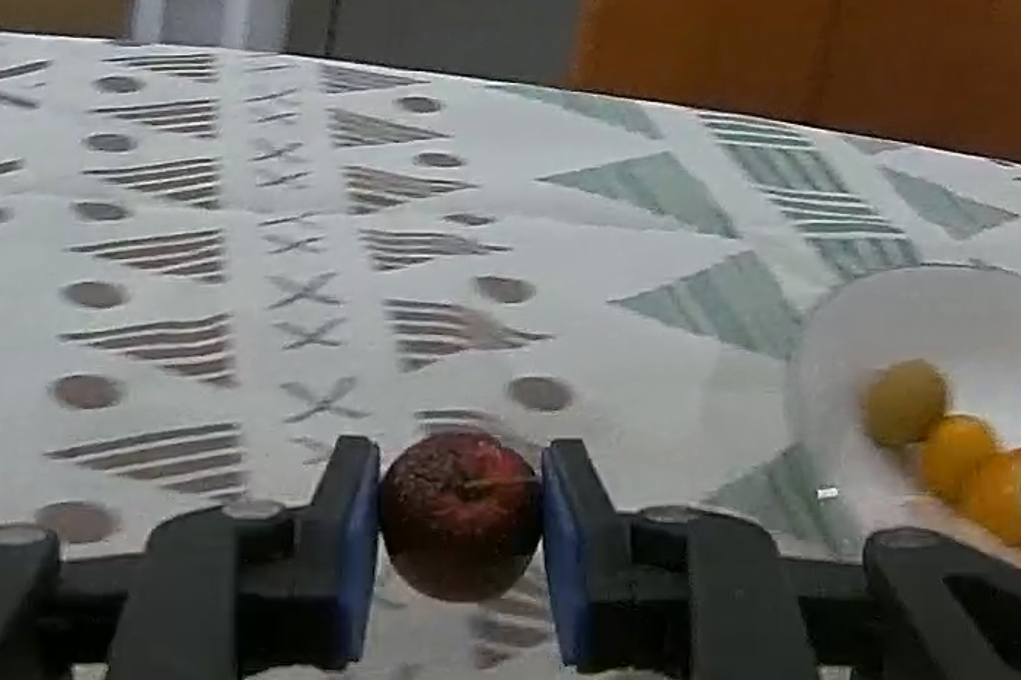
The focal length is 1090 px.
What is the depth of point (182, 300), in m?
0.311
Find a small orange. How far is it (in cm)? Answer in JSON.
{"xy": [959, 441], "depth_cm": 28.5}
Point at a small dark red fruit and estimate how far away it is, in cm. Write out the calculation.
Location: (458, 494)
Edges: (459, 431), (459, 602)
Apparent span = 602 - 431 = 171 px
Actual span ~ 2.1 cm
Distance from the camera = focal length * actual span / apparent span = 1090 * 2.1 / 171 = 13.4 cm
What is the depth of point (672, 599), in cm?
9.5
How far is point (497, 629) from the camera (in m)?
0.229
